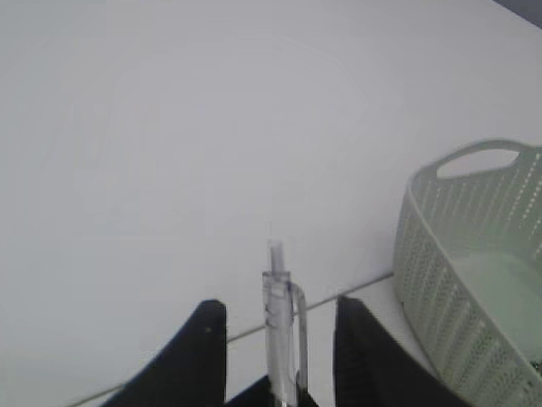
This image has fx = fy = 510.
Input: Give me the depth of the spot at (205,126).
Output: About 0.478 m
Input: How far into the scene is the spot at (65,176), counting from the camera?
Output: About 0.411 m
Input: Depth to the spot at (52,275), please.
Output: About 0.342 m
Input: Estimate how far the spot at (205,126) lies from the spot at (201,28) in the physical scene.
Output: About 0.198 m
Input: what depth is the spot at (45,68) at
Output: About 0.518 m
